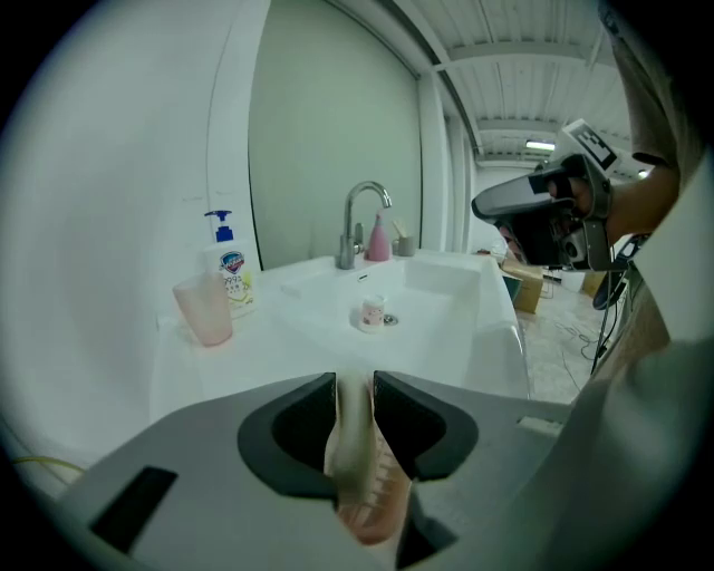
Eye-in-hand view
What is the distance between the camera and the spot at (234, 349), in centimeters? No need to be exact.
Estimated at 20 cm.
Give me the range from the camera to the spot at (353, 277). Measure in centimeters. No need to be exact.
Roughly 51 cm.
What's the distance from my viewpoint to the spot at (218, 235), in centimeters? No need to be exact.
It's 25 cm away.
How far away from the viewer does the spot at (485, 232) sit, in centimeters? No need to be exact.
The depth is 317 cm.
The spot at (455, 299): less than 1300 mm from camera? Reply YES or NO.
YES
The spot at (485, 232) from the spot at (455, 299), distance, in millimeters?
Just about 3805 mm.
